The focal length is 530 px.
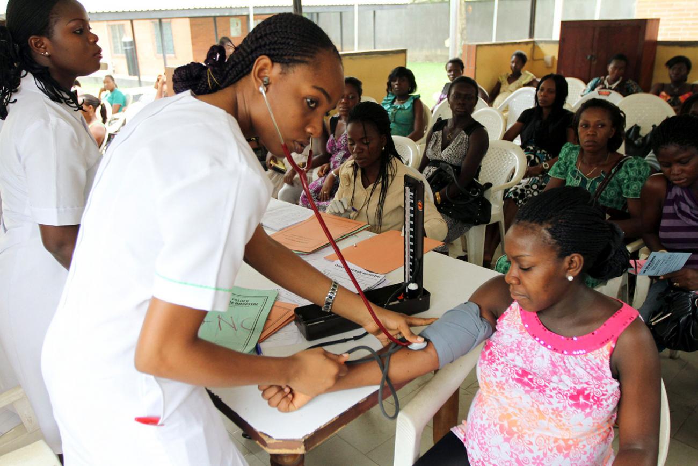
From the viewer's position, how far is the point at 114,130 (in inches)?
214

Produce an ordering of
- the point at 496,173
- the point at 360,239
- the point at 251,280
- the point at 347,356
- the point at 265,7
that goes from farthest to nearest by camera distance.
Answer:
the point at 265,7 > the point at 496,173 > the point at 360,239 > the point at 251,280 > the point at 347,356

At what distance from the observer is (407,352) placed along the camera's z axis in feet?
3.89

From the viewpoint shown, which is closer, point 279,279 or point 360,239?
point 279,279

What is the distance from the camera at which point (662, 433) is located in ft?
3.65

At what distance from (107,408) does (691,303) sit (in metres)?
1.86

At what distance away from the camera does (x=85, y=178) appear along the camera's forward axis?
51.6 inches

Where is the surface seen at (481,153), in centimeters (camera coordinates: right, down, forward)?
(77, -46, 309)

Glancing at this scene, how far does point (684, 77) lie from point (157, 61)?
8.13 meters

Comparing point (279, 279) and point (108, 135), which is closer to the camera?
point (279, 279)

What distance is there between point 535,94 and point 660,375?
3.85 m

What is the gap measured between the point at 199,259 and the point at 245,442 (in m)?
1.54

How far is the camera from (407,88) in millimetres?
4660

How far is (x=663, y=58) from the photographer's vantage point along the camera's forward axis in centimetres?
639

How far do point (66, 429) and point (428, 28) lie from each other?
11.7 meters

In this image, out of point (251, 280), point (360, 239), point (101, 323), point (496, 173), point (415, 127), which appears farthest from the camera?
point (415, 127)

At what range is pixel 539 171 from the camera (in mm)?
3547

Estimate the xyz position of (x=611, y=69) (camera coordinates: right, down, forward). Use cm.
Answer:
(268, -167, 543)

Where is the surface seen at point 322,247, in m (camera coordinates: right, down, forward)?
(-0.09, 0.05, 1.84)

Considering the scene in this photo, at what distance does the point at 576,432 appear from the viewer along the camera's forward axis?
1.11 m

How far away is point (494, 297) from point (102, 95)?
705cm

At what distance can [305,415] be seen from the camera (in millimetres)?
1010

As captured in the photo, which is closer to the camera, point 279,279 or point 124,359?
point 124,359
